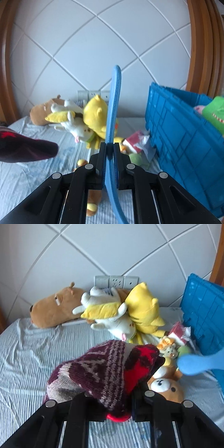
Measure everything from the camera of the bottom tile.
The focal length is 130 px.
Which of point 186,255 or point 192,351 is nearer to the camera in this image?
point 192,351

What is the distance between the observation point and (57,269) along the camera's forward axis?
0.55 metres

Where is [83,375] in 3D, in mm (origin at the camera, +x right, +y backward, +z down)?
(-19, -80, 27)

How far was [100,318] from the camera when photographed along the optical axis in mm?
376

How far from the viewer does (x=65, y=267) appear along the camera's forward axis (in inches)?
21.79

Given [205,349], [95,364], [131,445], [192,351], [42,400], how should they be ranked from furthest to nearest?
[192,351]
[205,349]
[42,400]
[131,445]
[95,364]

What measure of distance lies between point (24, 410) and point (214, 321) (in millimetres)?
721

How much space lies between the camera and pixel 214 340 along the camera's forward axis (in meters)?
0.36

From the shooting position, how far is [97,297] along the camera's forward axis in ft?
1.37

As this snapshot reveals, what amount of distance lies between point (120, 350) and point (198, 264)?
0.98 metres

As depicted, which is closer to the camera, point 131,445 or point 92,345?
point 131,445

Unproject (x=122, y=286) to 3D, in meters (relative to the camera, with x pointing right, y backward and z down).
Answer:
(0.061, -0.692, -0.285)

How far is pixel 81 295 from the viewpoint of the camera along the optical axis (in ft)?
1.71

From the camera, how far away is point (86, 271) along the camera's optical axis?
0.60 meters

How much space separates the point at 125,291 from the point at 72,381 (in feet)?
1.98

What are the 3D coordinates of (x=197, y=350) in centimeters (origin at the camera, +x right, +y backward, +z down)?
(40.3, -49.4, 6.9)

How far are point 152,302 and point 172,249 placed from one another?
1.654 feet

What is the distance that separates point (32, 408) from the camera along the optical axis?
0.943 ft

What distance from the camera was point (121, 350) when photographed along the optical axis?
103mm

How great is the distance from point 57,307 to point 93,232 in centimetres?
40.2

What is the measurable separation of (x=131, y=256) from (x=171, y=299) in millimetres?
447

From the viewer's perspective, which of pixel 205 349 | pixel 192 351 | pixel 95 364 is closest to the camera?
pixel 95 364

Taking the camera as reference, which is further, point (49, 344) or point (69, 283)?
point (69, 283)
